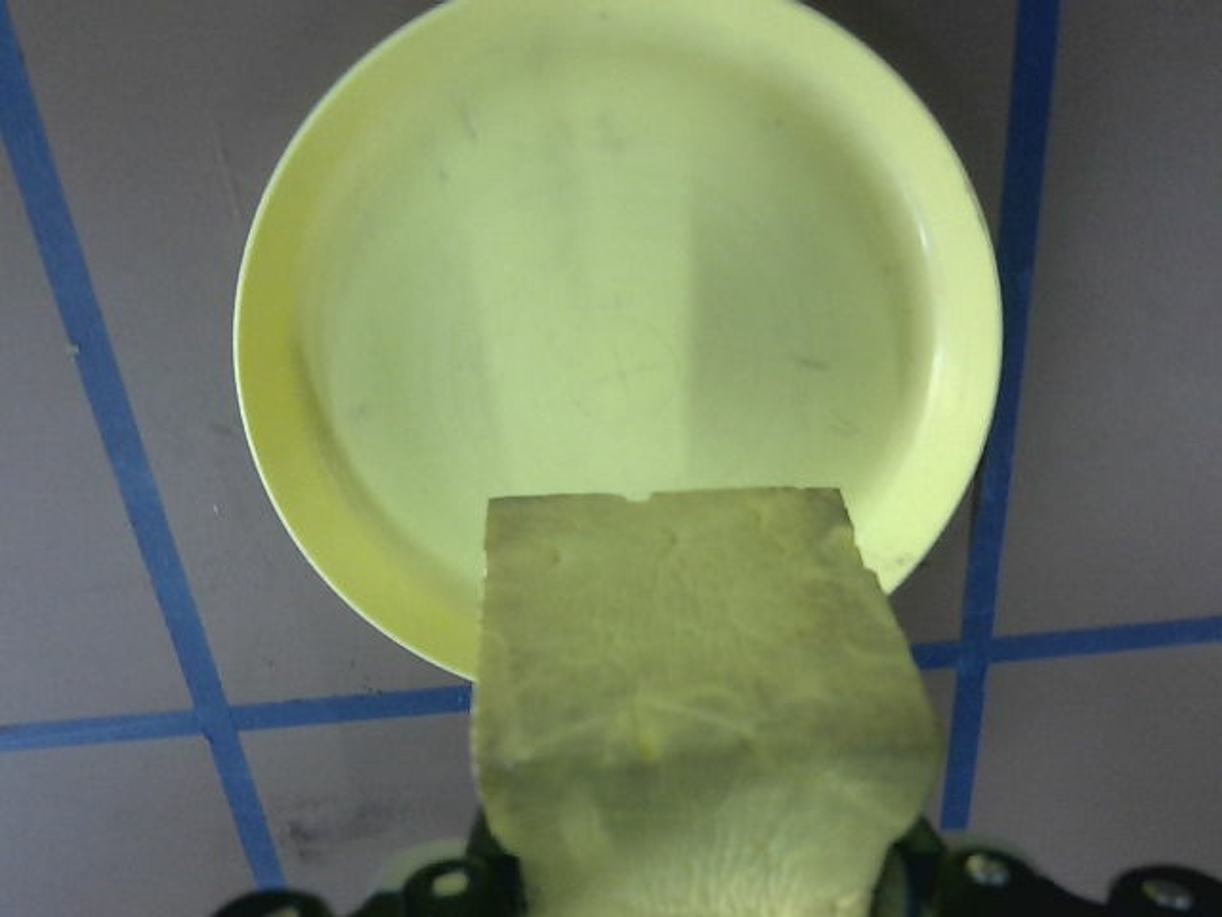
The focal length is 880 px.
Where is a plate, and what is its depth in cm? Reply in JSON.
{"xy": [579, 247], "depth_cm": 23.6}
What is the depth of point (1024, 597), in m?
0.292
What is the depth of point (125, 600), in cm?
27.7
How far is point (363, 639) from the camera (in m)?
0.287
